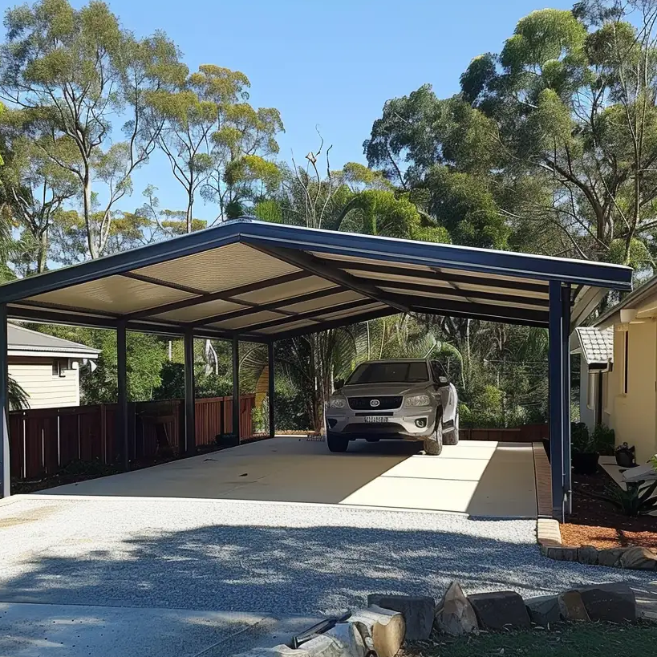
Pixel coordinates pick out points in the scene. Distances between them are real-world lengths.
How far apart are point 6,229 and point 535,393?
54.1ft

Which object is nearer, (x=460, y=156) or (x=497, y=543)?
(x=497, y=543)

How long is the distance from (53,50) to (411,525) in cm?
3106

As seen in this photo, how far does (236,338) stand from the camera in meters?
17.3

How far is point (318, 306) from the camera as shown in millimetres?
15730

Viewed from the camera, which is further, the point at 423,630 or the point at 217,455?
the point at 217,455

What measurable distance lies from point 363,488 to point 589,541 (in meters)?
3.97

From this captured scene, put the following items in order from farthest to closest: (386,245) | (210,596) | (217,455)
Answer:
(217,455) → (386,245) → (210,596)

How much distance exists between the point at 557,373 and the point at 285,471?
5.56m

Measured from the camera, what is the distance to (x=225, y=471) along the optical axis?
43.1ft

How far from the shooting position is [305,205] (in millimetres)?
20295

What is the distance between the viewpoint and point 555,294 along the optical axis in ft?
28.5

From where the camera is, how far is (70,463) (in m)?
13.2

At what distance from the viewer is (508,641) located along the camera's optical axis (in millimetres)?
4617

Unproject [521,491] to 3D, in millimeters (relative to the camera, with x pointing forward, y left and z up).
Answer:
(10808, -2609, -2209)

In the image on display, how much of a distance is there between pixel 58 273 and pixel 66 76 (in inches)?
1064

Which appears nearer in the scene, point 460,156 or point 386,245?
point 386,245

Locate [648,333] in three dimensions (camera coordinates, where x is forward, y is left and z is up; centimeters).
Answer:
(1338, -533, -8)

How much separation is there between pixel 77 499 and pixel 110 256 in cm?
326

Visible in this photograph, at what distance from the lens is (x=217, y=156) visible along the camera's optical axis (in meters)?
40.2

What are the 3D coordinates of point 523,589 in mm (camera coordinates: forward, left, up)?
(5886, -1442, -1931)

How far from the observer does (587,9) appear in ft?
94.3

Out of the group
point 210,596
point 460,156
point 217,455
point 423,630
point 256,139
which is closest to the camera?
point 423,630
